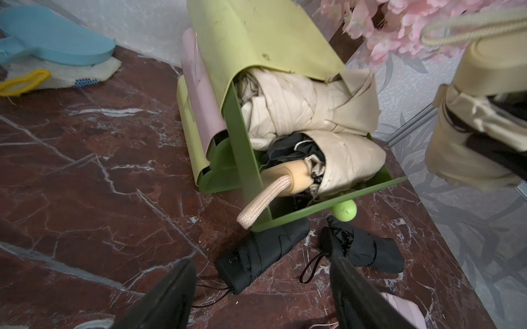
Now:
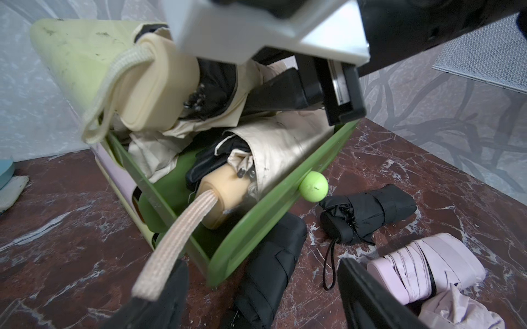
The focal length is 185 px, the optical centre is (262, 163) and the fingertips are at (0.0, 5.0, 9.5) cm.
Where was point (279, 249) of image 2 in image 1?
[283, 233]
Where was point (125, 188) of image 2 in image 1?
[210, 126]
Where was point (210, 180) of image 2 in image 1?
[290, 168]
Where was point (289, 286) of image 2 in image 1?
[276, 263]
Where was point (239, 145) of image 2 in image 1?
[315, 152]
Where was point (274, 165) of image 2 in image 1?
[334, 180]
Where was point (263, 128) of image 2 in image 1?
[335, 149]
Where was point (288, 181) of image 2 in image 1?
[338, 199]
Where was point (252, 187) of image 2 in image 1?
[314, 188]
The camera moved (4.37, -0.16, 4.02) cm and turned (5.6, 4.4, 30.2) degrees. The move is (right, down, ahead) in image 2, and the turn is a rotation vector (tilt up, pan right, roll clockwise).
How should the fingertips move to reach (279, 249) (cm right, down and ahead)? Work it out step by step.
Match in image 1: (283, 233)
Lens distortion: small, but non-square pixels can throw off triangulation
Estimated depth ≈ 23.6 cm
Right of the camera ≈ 2.2 cm
Down from the camera ≈ 10.3 cm
Offset = (right, down, depth) − fingertips = (2.2, 10.3, 23.6) − (0.0, 5.0, 9.5) = (2.2, 5.3, 14.1) cm
Would closing now pinch that exact spot? no
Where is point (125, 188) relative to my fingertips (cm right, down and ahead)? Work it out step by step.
Match in image 1: (210, 126)
Lens distortion: small
Corrected for the turn = (210, 126) rotated by (-5.6, -4.4, -30.2) degrees = (188, 178)
Parallax in x = 188 − 125 = 63 px
Pixels from centre = 188 − 262 = -74 px
Depth = (focal length × move right − pixels from centre × move ahead) / parallax = (185 × 4.37 − (-74) × 4.02) / 63 = (808.45 − (-297.48)) / 63 = 1105.93 / 63 = 17.6 cm
Right of the camera ≈ -13.1 cm
Down from the camera ≈ 2.2 cm
Offset = (right, down, depth) − fingertips = (-13.1, 2.2, 17.6) − (0.0, 5.0, 9.5) = (-13.1, -2.8, 8.1) cm
Would closing now pinch that exact spot? no
